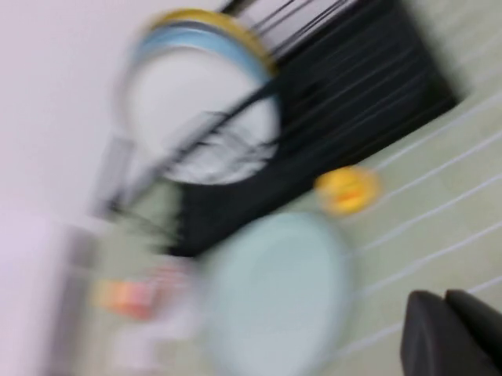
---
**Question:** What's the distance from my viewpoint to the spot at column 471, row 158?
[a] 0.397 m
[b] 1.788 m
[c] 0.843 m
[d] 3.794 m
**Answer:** a

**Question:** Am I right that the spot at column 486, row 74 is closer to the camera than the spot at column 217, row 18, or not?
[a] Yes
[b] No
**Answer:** a

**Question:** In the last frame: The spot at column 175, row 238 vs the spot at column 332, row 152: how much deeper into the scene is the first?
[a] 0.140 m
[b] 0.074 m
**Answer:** a

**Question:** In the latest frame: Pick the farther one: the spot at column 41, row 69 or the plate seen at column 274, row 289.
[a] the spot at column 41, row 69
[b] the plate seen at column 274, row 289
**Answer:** a

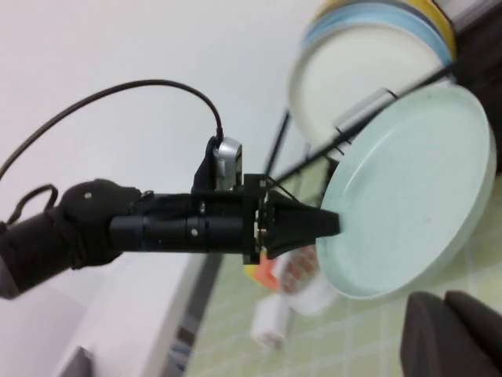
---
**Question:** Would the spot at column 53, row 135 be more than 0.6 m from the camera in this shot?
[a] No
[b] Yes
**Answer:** b

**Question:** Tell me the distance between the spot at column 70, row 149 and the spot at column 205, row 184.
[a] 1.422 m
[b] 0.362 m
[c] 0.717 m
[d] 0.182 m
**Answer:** c

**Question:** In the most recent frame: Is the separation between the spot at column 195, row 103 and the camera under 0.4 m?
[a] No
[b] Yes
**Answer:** a

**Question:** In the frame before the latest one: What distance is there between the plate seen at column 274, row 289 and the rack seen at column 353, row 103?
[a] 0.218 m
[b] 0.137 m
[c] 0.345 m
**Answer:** a

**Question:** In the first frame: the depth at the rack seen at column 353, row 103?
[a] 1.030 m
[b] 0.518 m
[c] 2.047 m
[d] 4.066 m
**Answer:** b

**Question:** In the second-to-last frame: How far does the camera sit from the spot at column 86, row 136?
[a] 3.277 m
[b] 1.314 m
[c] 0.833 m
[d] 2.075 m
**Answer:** c

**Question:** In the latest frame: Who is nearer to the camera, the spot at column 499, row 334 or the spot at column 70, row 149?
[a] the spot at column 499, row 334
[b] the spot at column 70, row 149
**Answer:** a

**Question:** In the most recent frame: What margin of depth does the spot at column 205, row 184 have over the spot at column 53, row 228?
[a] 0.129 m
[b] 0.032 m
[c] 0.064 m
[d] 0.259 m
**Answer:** c

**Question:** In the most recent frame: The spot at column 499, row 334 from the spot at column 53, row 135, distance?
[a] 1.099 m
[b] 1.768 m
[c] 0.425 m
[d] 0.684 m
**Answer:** a

